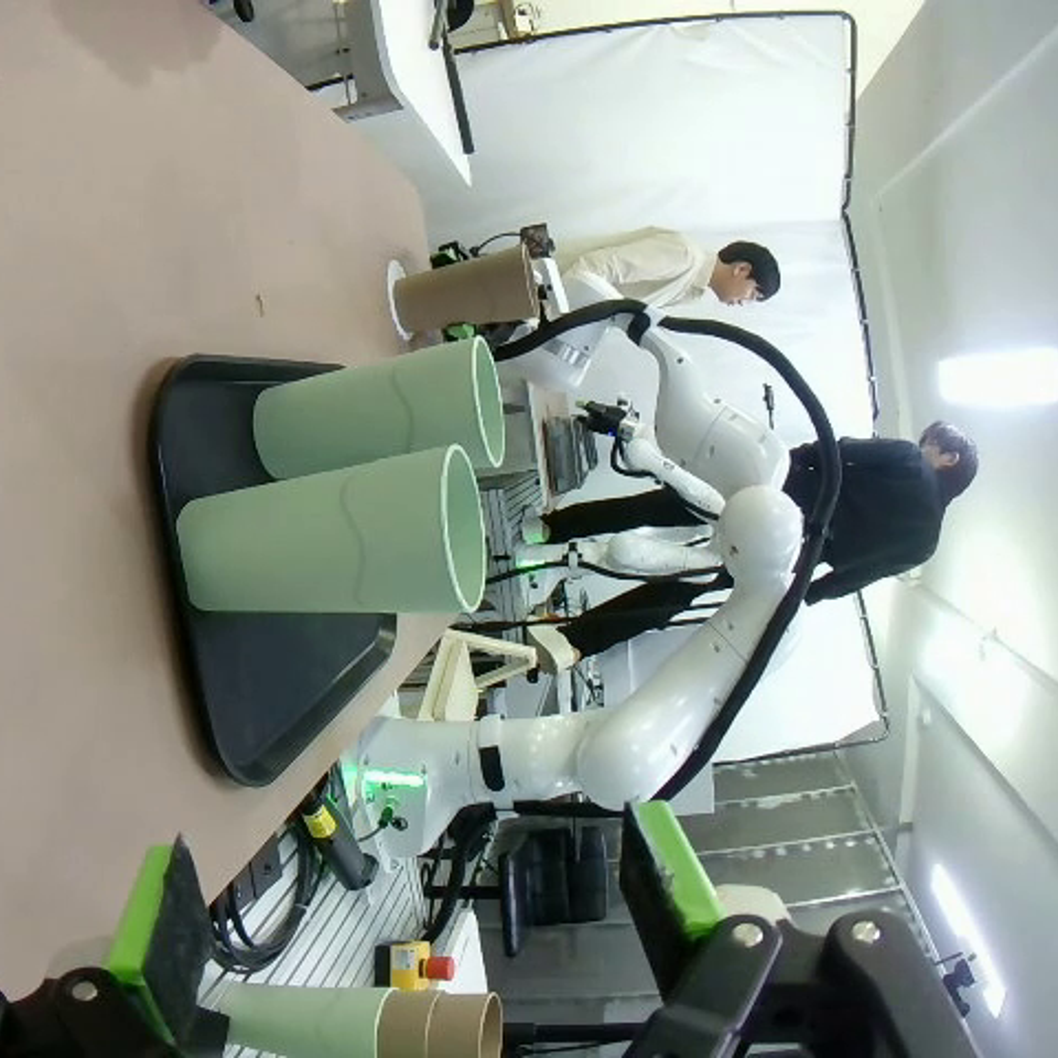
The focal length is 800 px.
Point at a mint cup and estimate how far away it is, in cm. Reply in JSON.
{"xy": [386, 534], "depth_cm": 36.6}
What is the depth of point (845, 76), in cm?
265.2
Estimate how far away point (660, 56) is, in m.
2.756
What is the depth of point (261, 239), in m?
0.584
